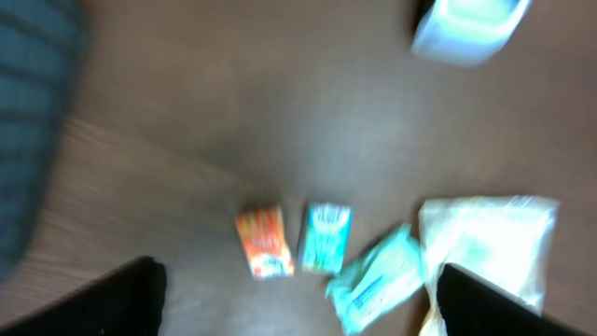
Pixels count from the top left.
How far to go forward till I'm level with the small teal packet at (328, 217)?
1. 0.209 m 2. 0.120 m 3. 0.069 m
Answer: 1. 0.209 m
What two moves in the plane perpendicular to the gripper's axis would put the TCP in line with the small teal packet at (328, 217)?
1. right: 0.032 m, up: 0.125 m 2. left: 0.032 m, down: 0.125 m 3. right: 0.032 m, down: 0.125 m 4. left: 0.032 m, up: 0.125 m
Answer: 3. right: 0.032 m, down: 0.125 m
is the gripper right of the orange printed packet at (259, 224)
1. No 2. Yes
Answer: 2. Yes
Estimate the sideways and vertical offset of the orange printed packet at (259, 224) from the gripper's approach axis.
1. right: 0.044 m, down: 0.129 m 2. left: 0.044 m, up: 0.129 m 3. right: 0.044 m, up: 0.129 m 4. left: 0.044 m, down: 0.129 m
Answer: 4. left: 0.044 m, down: 0.129 m
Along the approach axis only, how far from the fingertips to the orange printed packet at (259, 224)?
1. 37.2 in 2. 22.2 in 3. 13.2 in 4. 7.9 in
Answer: 4. 7.9 in
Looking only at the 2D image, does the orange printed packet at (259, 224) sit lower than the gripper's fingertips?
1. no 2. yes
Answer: 1. no
